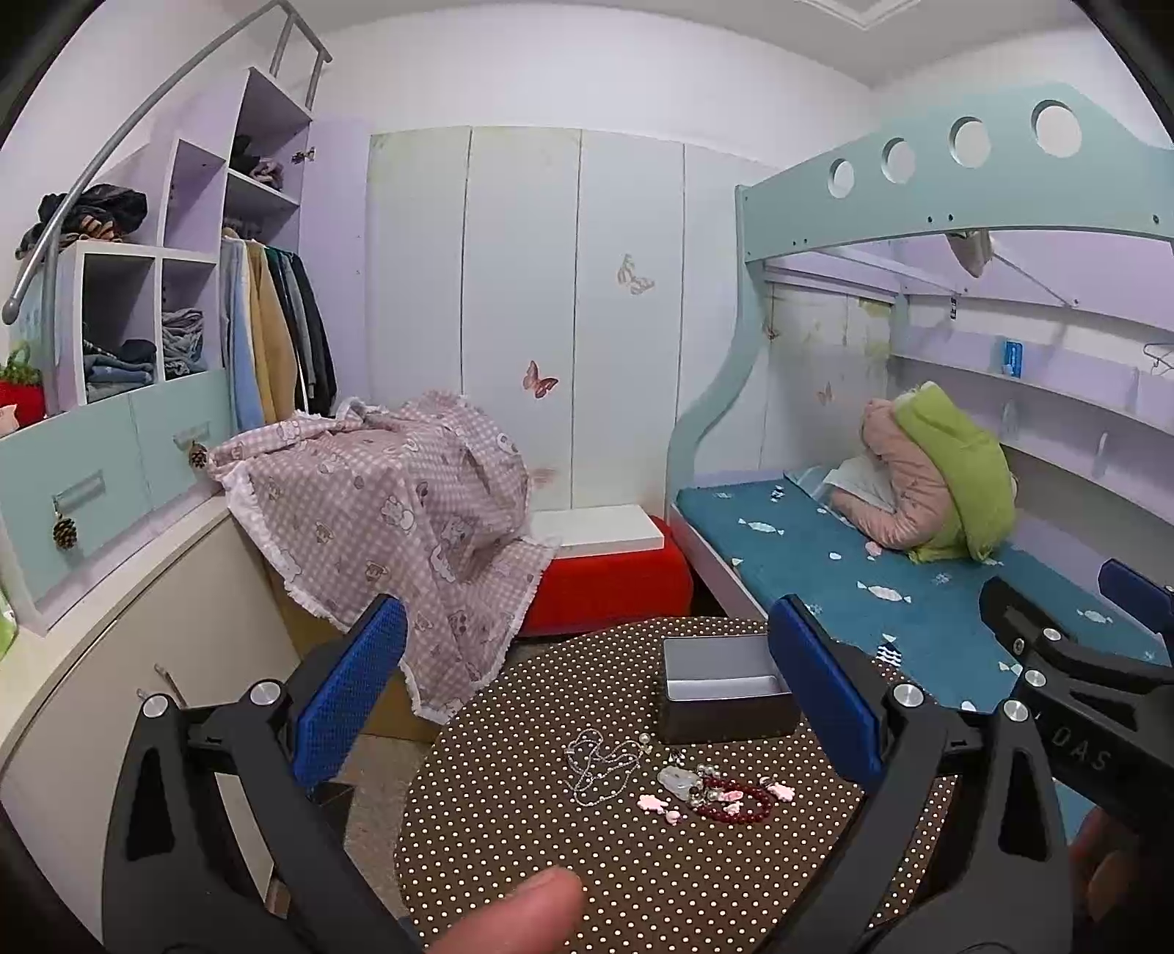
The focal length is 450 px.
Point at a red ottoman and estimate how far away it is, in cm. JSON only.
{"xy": [585, 594], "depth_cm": 144.6}
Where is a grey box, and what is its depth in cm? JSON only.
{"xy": [723, 690], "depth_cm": 36.1}
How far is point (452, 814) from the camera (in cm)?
29.1
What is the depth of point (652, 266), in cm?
150.1
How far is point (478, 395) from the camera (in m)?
1.55
